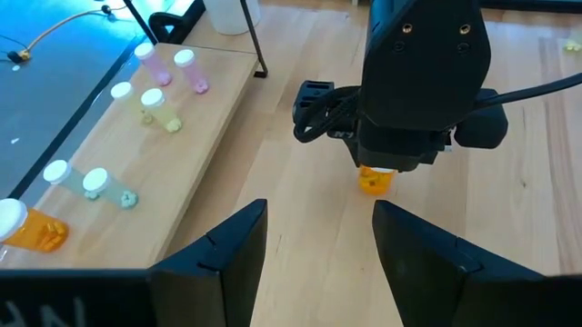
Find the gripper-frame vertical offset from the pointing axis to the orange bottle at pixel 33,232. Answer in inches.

down by 4.6 inches

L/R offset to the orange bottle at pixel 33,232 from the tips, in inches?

left by 11.4 inches

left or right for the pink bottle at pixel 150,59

left

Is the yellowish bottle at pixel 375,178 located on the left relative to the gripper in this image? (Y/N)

N

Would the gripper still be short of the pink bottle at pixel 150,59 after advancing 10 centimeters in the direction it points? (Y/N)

Y

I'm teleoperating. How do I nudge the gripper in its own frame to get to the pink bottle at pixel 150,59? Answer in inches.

left by 8.4 inches, up by 2.2 inches, forward by 13.4 inches

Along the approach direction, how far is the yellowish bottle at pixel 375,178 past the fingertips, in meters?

approximately 0.214 meters

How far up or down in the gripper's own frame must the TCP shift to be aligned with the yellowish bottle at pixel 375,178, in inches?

down by 2.8 inches

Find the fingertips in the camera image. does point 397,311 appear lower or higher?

lower

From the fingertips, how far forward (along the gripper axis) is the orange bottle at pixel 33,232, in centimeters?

approximately 17.2 centimeters

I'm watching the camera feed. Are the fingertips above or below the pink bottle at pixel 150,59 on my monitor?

below

